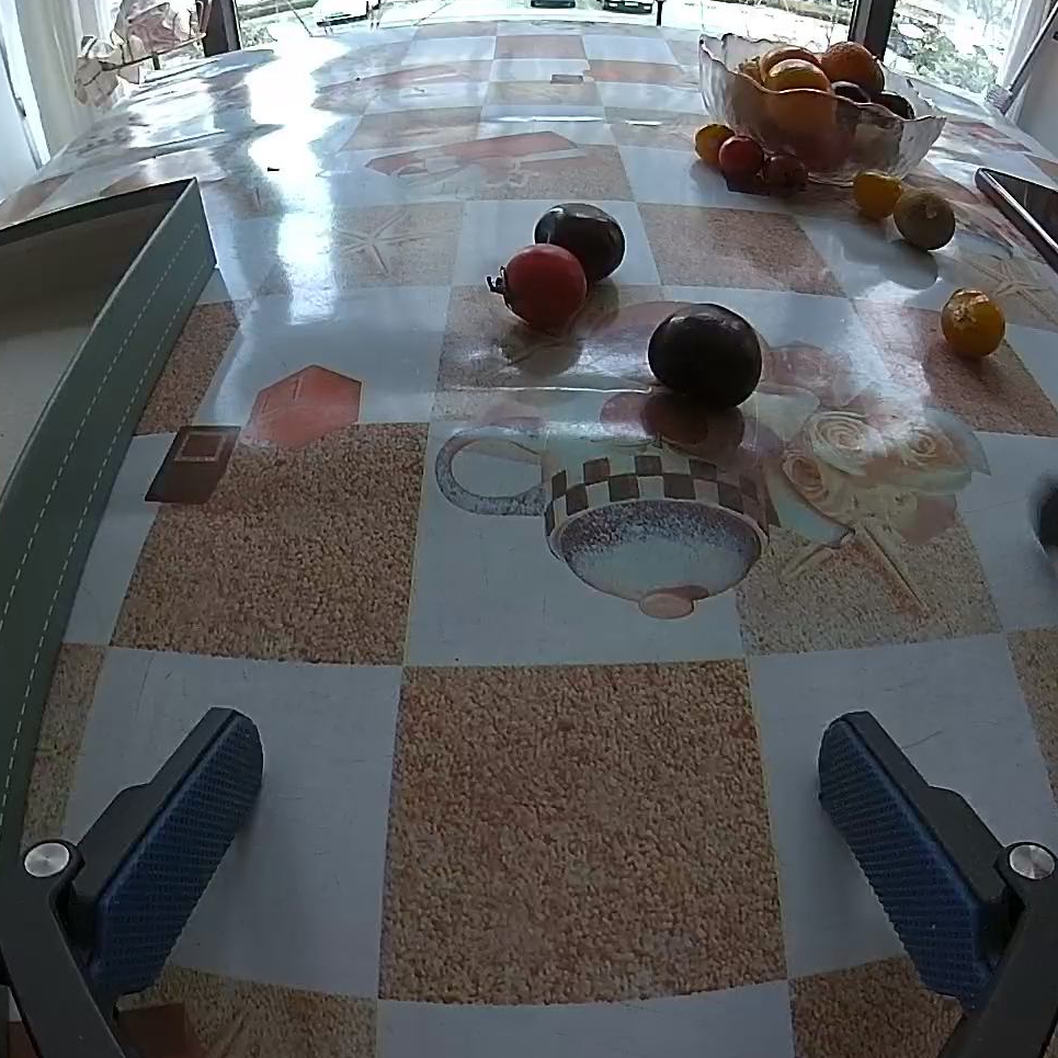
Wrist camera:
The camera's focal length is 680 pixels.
(1) What's the dark plum's width (cm)? Answer in JSON.
Solution: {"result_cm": 2.9}
(2) distance from the desk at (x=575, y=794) to the dark plum at (x=706, y=352) (cm)? Answer in JSON.
Solution: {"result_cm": 10.4}
(3) Please compare the grey tray and the red tomato and say which is nearer to the camera. Answer in JSON.
Solution: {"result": "grey tray"}
(4) how far apart the red tomato at (x=548, y=283) and the grey tray at (x=41, y=519)
Measure in cm. Answer in JSON.
Solution: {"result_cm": 13.8}
(5) Which has more distance from the camera: the dark plum or the desk? Answer in JSON.
Solution: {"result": "dark plum"}
